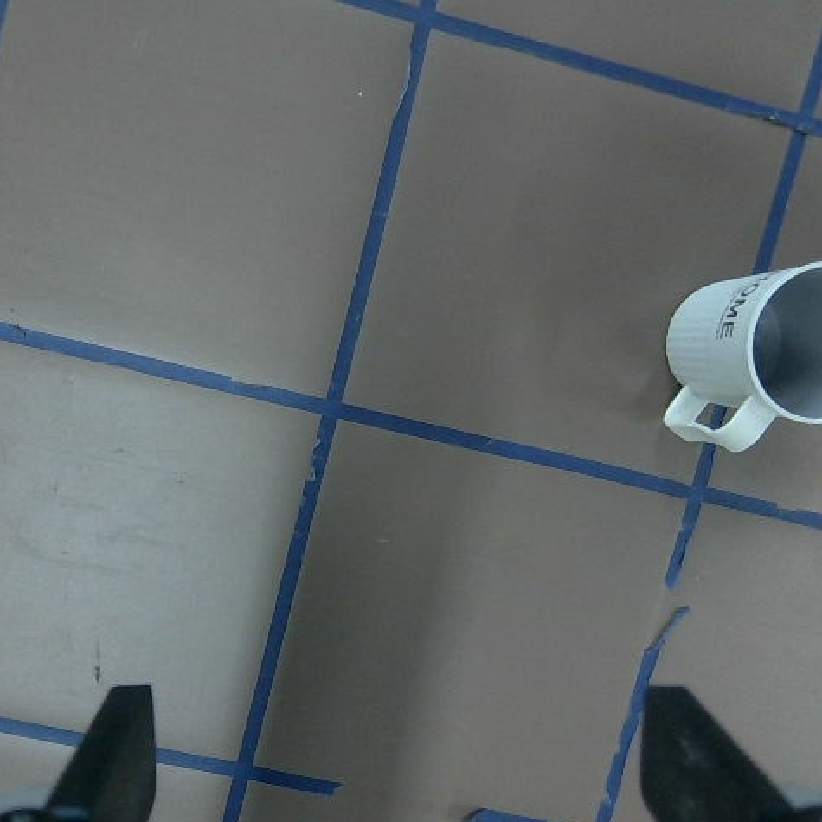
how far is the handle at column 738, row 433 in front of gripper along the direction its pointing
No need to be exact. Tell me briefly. Around 27 cm forward.
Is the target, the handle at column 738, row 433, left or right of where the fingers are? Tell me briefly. Right, I think.
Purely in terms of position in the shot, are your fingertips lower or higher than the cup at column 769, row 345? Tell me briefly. In the shot, the fingertips appear lower than the cup at column 769, row 345.
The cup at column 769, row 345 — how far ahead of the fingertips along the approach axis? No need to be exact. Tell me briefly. Around 35 cm to go.
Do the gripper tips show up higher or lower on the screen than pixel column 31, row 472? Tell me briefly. The gripper tips are lower in the picture.
